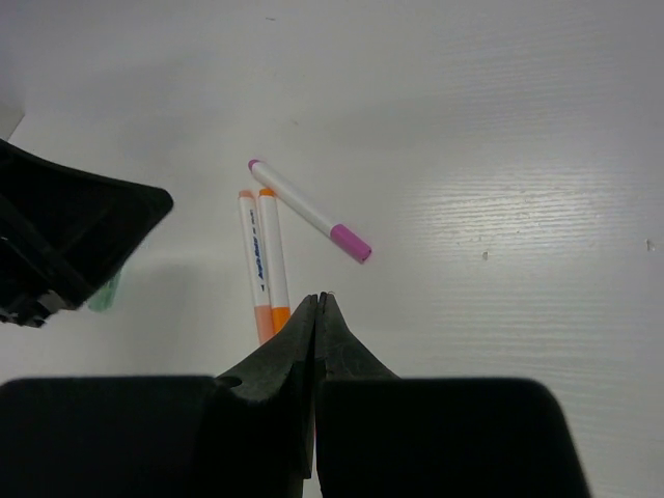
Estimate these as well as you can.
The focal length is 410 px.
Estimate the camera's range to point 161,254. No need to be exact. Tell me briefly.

It's roughly 34 cm from the lens.

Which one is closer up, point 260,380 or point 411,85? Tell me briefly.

point 260,380

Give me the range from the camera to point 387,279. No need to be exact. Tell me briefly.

Its depth is about 28 cm.

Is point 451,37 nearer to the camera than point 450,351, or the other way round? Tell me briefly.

It looks like point 450,351 is nearer.

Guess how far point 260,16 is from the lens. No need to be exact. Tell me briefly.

It's 36 cm away.

